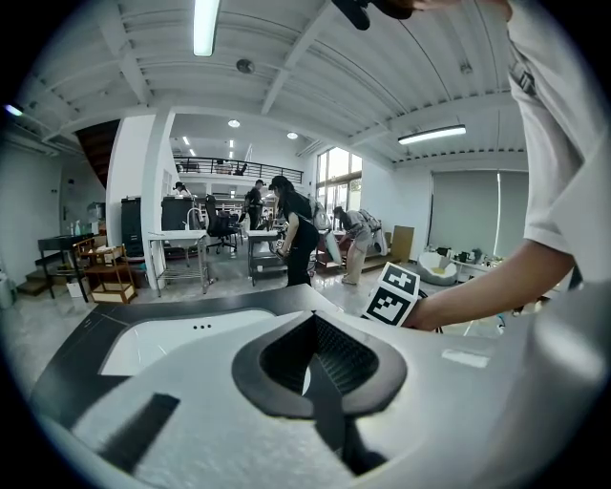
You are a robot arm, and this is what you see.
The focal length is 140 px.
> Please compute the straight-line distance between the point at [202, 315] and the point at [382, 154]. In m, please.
4.58 m
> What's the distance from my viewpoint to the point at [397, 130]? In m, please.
1.93 m
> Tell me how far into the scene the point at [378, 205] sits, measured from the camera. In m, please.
4.35 m
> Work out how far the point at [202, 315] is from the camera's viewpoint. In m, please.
0.38 m
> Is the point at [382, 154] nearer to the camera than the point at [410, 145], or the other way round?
The point at [410, 145]
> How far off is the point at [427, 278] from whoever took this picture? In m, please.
2.34 m
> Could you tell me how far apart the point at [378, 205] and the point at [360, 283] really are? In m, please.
3.03 m
